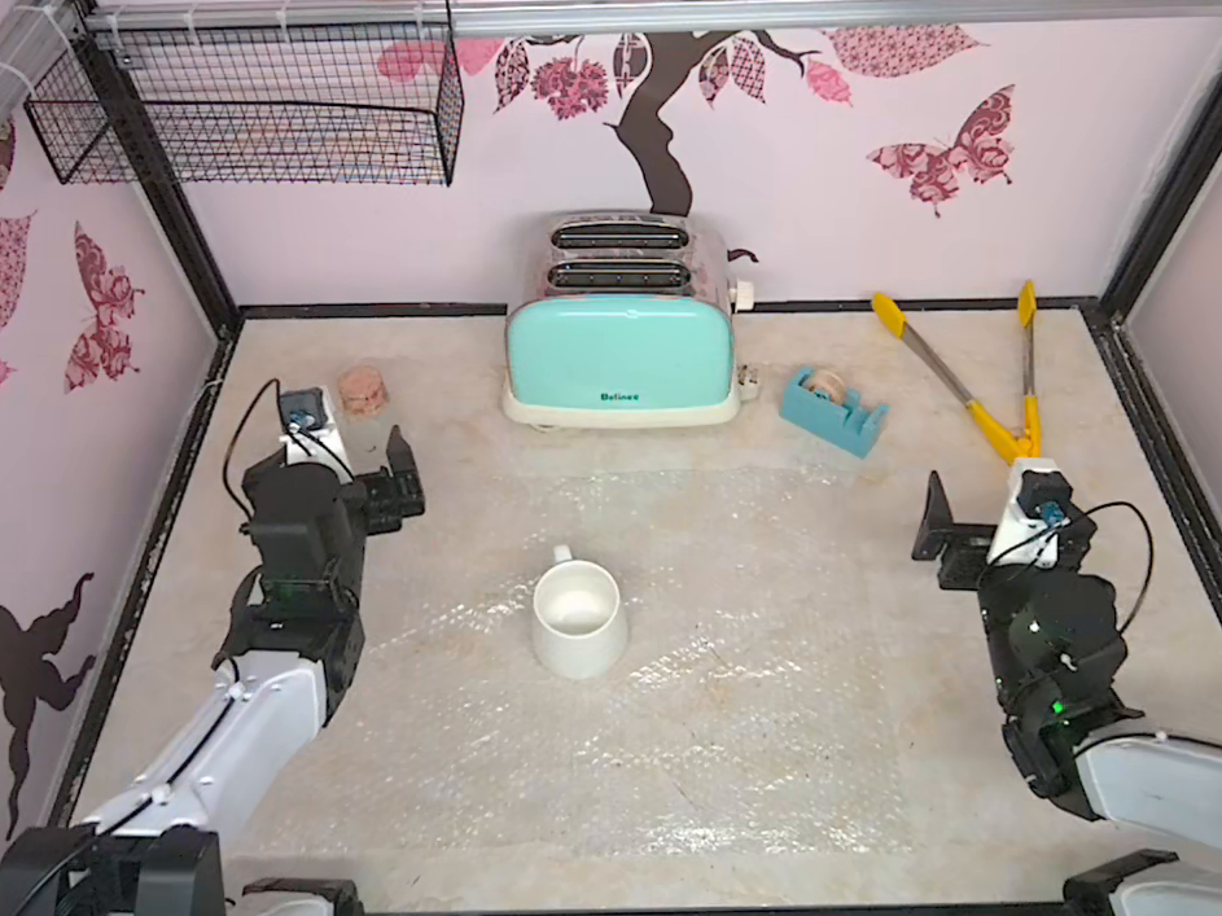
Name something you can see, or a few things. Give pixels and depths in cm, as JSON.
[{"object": "white ceramic mug", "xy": [578, 627], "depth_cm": 84.9}, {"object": "teal tape dispenser", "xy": [820, 404], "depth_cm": 107.2}, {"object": "mint green toaster", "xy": [626, 318], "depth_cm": 98.3}, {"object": "small pink lidded jar", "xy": [364, 394], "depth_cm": 100.2}, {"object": "black wire basket", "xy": [223, 66], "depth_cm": 93.8}]
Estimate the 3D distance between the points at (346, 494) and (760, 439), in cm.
56.6
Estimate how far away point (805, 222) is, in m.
1.207
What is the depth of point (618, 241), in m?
1.072
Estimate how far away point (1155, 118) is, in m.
1.097
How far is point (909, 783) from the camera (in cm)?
85.7
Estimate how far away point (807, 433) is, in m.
1.102
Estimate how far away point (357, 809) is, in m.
0.842
